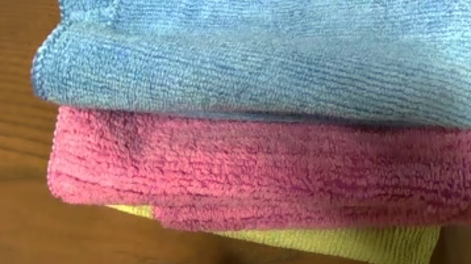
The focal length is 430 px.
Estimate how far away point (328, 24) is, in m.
0.139
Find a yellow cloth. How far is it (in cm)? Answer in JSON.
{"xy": [395, 247], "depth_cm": 16.2}
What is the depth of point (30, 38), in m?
0.249
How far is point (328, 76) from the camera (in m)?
0.125
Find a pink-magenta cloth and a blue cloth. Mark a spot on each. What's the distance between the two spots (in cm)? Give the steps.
Pink-magenta cloth: at (228, 175), depth ≈ 14.4 cm
Blue cloth: at (330, 22), depth ≈ 13.9 cm
Offset across the image ≈ 6.0 cm
Depth offset = 14.4 − 13.9 = 0.5 cm
Distance = √(offset across the image² + depth offset²) = √(6.0² + 0.5²) = 6.0 cm
